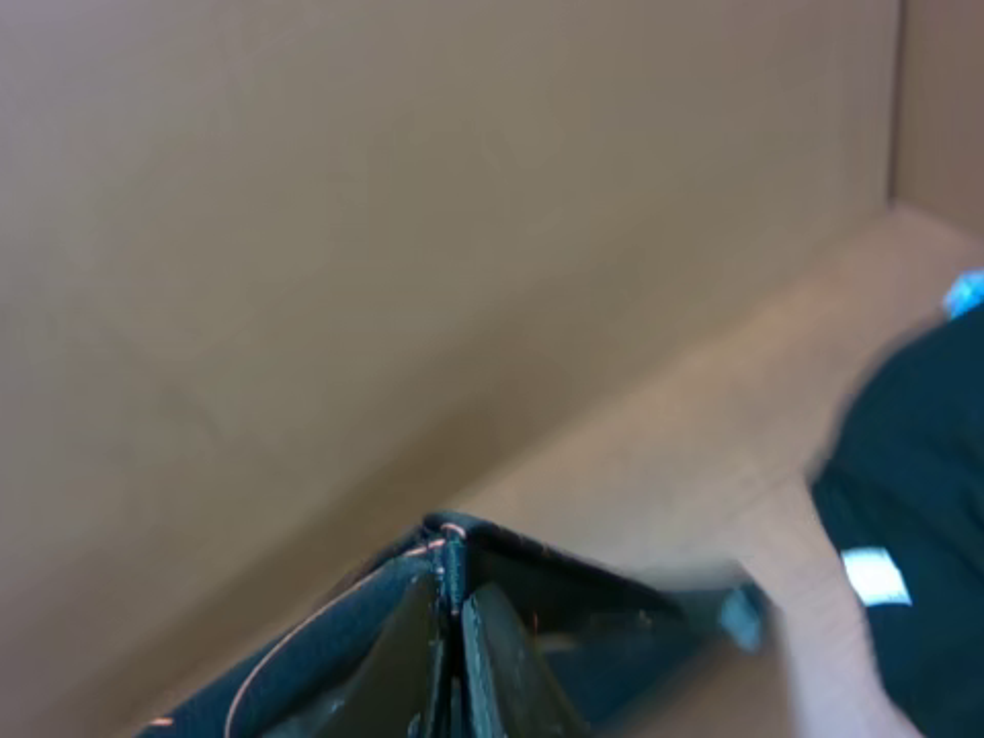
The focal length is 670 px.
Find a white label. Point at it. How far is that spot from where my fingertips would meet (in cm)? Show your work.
Where the fingertips would meet: at (451, 611), depth ≈ 9.5 cm
White label: at (876, 577), depth ≈ 50.6 cm
Forward = object depth − fingertip depth = 50.6 − 9.5 = 41.1 cm
Right of the fingertips ≈ 32.5 cm
Down from the fingertips ≈ 12.7 cm
Straight-line distance = √(forward² + right² + down²) = √(41.1² + 32.5² + 12.7²) = 53.9 cm
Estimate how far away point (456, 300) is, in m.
0.544
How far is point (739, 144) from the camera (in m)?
0.566
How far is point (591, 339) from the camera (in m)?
0.636
